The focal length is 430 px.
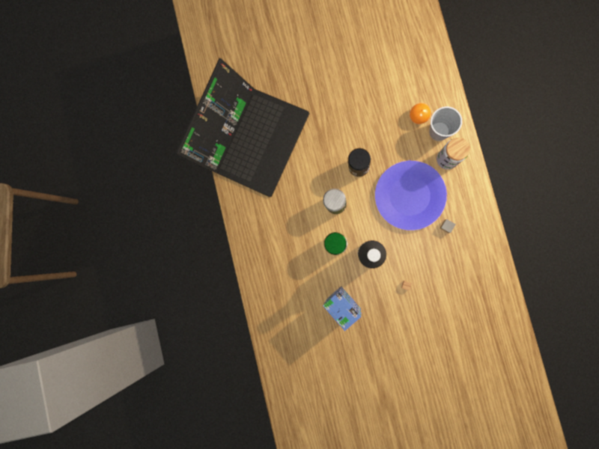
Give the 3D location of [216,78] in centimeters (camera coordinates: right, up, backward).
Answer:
(-24.2, 42.3, -123.4)

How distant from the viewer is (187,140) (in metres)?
1.234

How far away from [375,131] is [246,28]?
55.3cm

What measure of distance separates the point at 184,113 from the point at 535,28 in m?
1.734

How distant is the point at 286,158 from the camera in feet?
4.453

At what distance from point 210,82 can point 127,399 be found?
169.7cm

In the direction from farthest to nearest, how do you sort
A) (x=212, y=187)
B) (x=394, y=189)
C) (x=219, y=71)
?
(x=212, y=187), (x=394, y=189), (x=219, y=71)

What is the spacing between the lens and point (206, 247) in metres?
2.129

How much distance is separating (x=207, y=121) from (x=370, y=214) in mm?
570

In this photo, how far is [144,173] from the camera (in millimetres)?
2193

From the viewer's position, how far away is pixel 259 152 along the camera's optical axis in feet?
4.492

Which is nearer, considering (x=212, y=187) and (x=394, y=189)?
(x=394, y=189)

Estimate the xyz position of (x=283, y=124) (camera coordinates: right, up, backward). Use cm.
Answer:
(-5.2, 32.1, -136.5)

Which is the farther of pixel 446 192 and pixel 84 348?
pixel 84 348

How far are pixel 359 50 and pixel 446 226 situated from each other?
61.9cm

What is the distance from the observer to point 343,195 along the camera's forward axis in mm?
1217

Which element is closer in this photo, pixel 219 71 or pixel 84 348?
pixel 219 71

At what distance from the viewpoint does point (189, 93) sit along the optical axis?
2.185 metres

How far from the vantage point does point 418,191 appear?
1306mm

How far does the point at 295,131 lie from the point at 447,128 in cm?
47.0

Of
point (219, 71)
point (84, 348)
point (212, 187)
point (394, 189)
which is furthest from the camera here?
point (212, 187)

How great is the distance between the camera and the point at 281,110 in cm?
136.7

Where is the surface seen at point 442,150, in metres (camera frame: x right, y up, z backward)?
(0.409, 0.212, -1.221)
